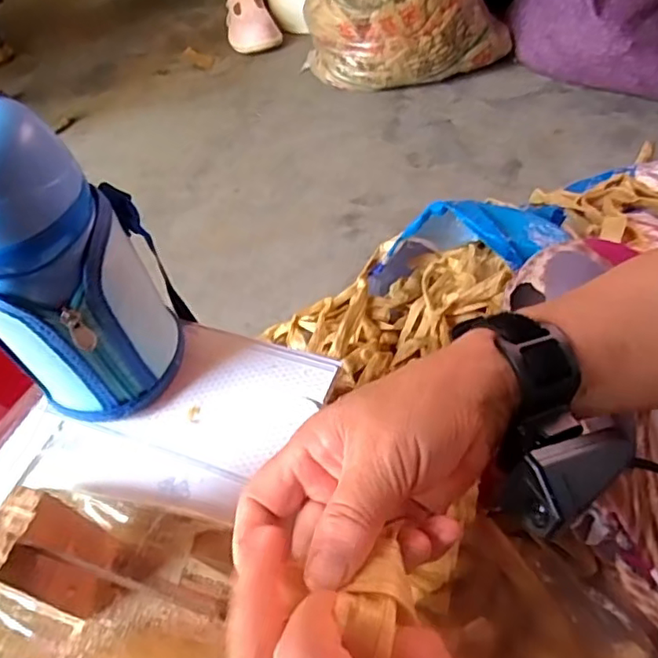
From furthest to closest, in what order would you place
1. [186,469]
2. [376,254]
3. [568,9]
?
[568,9], [376,254], [186,469]

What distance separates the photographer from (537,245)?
0.632 meters

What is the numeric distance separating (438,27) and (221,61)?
58.9 cm

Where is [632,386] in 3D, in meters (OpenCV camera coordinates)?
(0.151, 0.027, 0.296)

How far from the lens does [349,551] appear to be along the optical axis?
232 mm

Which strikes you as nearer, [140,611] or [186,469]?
[140,611]

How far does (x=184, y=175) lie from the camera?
3.815ft

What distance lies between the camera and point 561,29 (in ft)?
3.639

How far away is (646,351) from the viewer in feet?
0.951

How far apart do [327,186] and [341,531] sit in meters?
0.925

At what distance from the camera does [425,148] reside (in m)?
1.123

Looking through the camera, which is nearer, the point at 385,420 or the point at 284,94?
the point at 385,420

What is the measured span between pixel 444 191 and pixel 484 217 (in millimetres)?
406

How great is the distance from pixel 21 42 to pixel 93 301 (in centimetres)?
165.4

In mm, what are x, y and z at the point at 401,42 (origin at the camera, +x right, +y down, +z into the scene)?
(148, -585, 1132)

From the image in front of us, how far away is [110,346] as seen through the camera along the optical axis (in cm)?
35.9

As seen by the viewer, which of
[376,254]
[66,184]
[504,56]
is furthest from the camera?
[504,56]

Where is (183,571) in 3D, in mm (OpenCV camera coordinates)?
(-75, 122, 325)

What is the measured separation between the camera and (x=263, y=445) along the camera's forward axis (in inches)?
15.04

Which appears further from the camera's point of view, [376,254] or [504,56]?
[504,56]

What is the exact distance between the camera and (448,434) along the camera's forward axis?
0.825 feet

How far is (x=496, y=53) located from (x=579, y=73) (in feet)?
0.590

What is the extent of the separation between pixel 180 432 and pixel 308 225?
2.294 ft
